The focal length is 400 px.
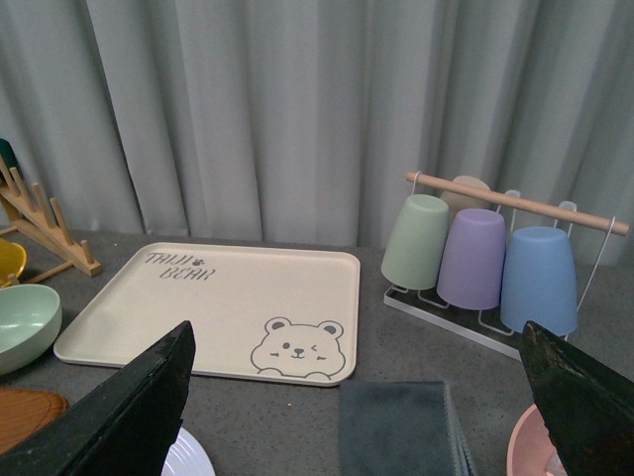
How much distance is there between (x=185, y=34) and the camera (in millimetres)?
544

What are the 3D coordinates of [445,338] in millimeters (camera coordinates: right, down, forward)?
(163, 122, 503)

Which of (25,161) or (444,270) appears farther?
(25,161)

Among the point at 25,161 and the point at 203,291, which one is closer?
the point at 203,291

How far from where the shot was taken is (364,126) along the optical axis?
2.043ft

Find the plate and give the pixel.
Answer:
(183, 459)

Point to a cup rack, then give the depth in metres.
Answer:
(523, 203), 0.458 metres

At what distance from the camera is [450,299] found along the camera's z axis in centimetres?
47.8

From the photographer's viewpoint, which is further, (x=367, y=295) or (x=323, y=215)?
(x=323, y=215)

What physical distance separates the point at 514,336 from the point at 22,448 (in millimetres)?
527

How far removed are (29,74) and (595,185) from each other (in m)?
0.92

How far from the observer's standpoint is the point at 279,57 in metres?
0.56

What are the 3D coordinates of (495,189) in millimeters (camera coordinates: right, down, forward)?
(307, -92, 676)

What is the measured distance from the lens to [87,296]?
23.25 inches

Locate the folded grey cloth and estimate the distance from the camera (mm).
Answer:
(396,427), 385 mm

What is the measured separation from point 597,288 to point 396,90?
16.87 inches

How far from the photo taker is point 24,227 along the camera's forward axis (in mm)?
732

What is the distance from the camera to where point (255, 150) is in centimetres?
64.9

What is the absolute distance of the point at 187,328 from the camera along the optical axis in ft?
0.32

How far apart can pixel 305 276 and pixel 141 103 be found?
36.9cm
